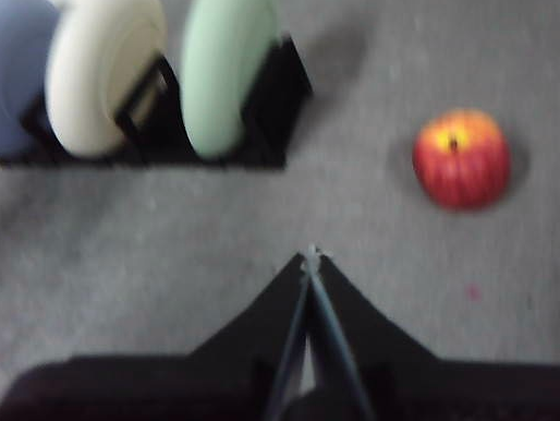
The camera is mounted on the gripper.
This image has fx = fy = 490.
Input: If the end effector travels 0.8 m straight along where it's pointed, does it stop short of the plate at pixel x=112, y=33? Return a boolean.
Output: False
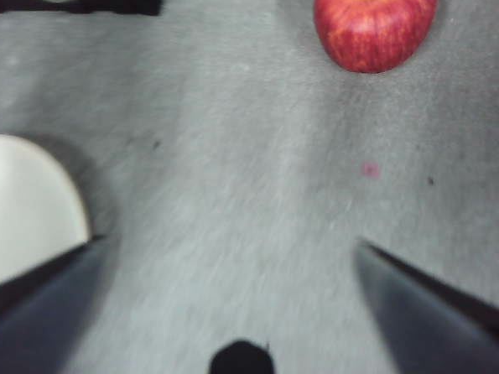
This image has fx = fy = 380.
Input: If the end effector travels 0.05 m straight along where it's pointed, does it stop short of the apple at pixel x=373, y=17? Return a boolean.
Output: True
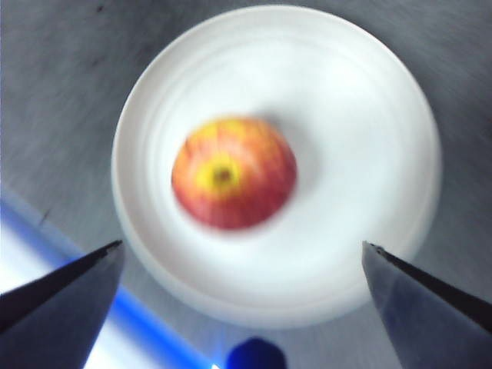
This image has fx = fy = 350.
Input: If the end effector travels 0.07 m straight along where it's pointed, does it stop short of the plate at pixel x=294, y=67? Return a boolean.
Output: True
